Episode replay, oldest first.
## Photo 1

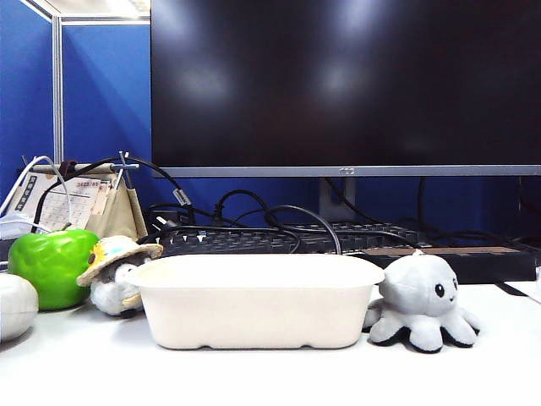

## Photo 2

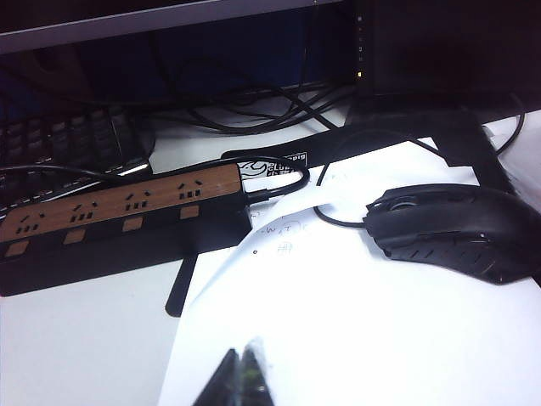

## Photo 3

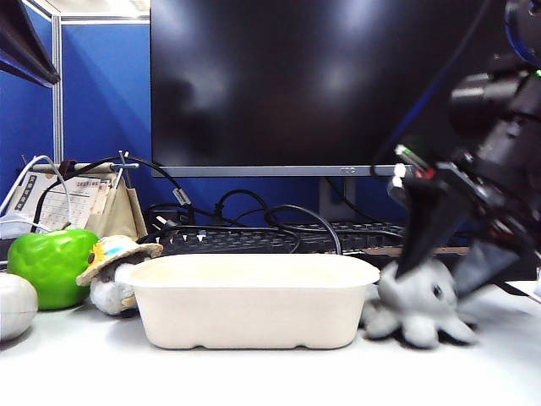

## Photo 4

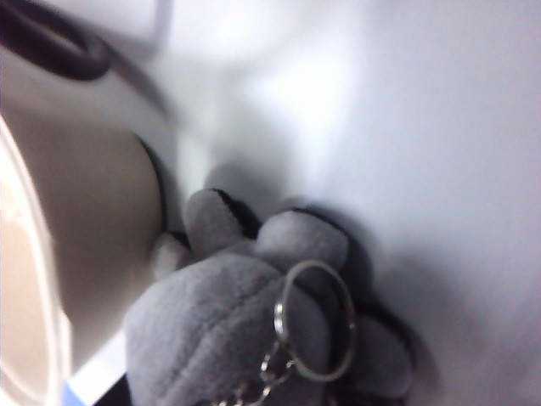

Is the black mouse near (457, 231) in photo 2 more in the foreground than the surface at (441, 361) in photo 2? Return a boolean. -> false
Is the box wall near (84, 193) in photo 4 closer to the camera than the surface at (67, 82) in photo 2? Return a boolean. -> true
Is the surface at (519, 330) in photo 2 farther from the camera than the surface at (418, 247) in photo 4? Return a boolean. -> true
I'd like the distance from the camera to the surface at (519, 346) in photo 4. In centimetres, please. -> 8.4
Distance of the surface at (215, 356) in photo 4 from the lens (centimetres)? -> 7.2
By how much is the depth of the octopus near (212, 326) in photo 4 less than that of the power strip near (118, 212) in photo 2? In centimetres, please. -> 22.7
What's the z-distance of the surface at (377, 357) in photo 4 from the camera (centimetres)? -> 8.9
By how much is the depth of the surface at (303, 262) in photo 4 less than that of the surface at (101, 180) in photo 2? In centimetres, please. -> 25.4
